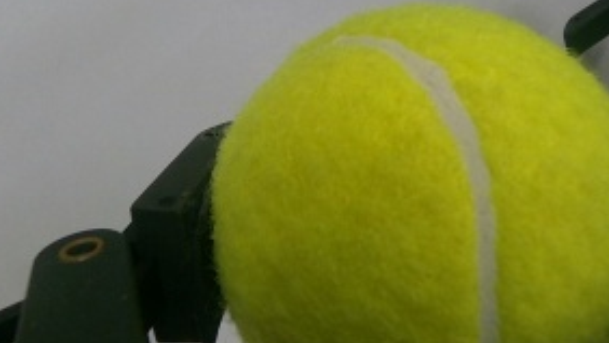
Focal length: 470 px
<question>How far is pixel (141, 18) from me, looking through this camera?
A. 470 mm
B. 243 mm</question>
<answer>B</answer>
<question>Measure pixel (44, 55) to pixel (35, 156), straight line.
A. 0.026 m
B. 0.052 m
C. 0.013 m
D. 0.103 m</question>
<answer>B</answer>
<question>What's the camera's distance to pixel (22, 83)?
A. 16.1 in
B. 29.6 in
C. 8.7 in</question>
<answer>C</answer>
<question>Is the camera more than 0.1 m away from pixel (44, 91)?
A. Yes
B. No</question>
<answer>A</answer>
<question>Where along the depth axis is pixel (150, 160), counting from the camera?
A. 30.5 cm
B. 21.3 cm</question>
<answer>B</answer>
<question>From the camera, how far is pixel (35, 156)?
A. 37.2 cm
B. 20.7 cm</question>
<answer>B</answer>
